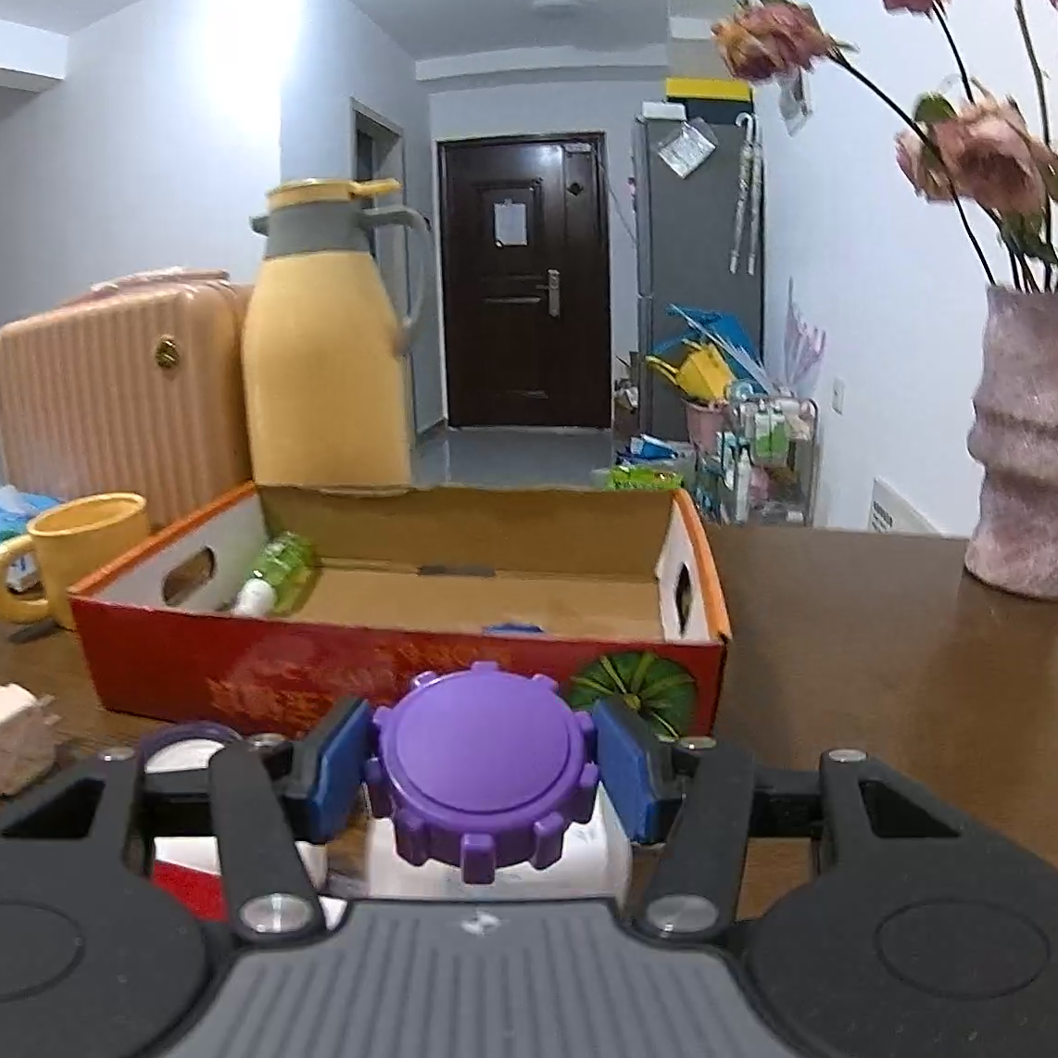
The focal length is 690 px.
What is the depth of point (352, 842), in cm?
25.8
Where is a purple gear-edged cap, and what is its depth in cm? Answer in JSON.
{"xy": [483, 769], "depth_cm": 12.6}
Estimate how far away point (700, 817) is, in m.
0.08
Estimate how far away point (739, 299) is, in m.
2.71
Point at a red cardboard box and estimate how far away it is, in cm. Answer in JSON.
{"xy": [617, 576], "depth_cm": 49.2}
